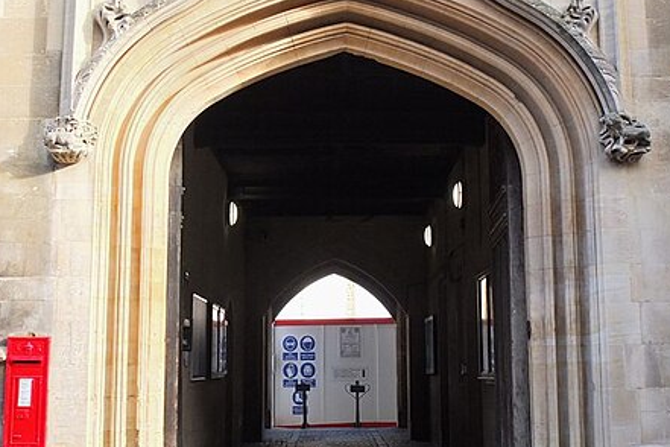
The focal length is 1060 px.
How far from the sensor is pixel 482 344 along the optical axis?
1210cm

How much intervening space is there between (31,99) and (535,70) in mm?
3262

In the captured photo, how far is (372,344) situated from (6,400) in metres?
18.9

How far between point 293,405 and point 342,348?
1706 mm

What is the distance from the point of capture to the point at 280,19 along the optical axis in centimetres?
705

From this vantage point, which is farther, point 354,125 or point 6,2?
point 354,125

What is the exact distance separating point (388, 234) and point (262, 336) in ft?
10.5

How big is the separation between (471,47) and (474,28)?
0.16 metres

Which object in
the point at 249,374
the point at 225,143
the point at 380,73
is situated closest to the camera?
the point at 380,73

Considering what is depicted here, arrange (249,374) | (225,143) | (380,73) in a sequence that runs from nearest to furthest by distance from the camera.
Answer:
(380,73) < (225,143) < (249,374)

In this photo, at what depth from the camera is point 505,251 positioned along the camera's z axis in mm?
8052

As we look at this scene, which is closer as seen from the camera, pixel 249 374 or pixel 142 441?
pixel 142 441

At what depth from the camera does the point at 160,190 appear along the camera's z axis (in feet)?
22.9

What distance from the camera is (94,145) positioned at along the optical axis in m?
6.59

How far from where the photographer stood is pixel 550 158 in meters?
6.94

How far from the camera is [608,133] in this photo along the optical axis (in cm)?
655

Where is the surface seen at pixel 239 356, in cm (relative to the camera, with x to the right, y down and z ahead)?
(-162, 224, 1803)

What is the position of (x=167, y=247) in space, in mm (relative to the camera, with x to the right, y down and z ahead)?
(-1109, 155, 7038)

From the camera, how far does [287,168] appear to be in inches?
612

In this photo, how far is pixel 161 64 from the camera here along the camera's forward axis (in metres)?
6.86

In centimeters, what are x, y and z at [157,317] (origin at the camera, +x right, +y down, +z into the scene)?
(-115, 60, 685)

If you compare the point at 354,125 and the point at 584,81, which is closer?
the point at 584,81

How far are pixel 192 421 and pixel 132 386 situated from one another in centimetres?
531
